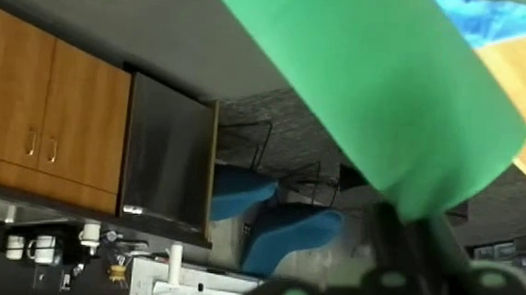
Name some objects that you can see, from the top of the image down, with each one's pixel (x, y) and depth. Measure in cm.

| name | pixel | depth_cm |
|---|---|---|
| blue chair | [235, 189] | 288.2 |
| blue chair | [283, 229] | 295.0 |

